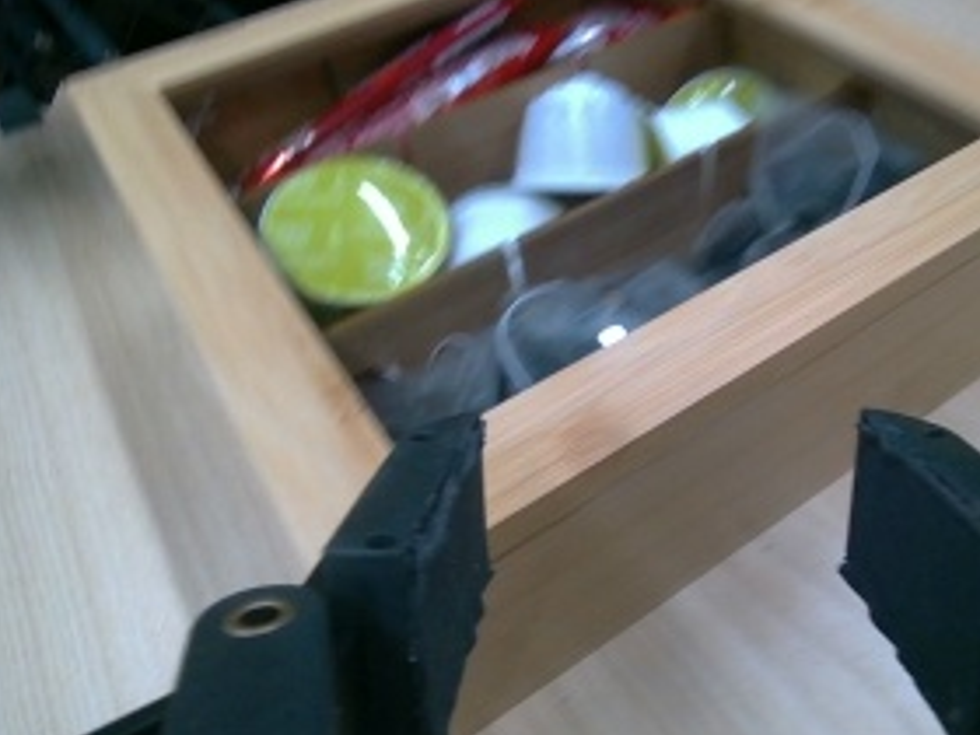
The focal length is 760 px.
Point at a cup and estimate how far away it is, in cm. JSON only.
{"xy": [582, 141], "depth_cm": 23.9}
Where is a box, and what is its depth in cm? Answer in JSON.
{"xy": [659, 453], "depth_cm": 16.0}
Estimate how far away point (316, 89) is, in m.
0.282
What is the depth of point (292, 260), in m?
0.212
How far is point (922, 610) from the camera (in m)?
0.084
